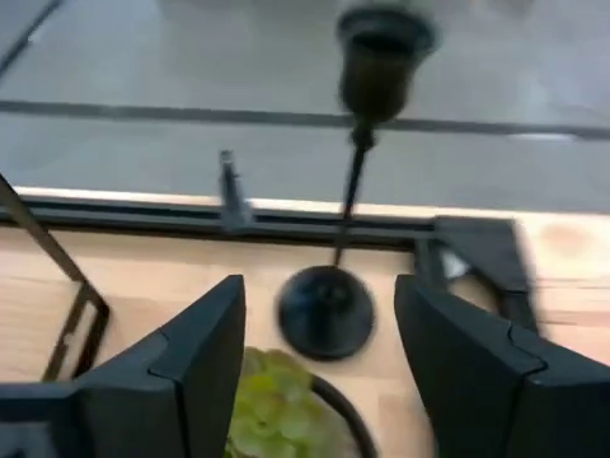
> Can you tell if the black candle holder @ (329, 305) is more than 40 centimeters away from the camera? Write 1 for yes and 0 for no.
0
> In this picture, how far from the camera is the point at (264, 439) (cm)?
17.2
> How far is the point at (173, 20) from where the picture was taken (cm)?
208.6
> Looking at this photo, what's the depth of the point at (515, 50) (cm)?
200.8
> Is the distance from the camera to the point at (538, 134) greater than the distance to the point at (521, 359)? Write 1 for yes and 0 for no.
1
